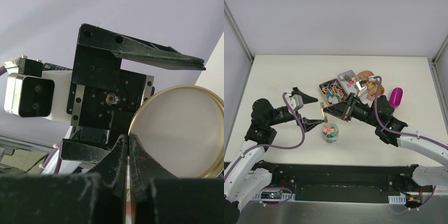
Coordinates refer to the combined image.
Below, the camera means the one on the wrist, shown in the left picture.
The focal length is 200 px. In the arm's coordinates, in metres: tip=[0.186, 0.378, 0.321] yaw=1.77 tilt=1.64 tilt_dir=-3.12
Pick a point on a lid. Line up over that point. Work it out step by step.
Lid: pixel (184, 130)
Spot straight below the gripper: (173, 149)
Gap right in the picture ~ 0.013 m
Gap up in the picture ~ 0.012 m
Picture right, in the arm's axes = (cos(yaw), sin(yaw)) = (cos(1.77), sin(1.77)) = (-0.198, 0.980)
Picture up, in the arm's axes = (-sin(yaw), cos(yaw)) = (-0.980, -0.198)
Move = gap right * picture right + gap up * picture up = 0.013 * (-0.198, 0.980) + 0.012 * (-0.980, -0.198) = (-0.014, 0.010) m
Goal = tip + move = (0.186, 0.378) + (-0.014, 0.010) = (0.172, 0.388) m
Length of the move = sqrt((-0.014)**2 + 0.010**2) = 0.017 m
Lined up to begin with (within 0.02 m)? 0.017 < 0.02, so yes
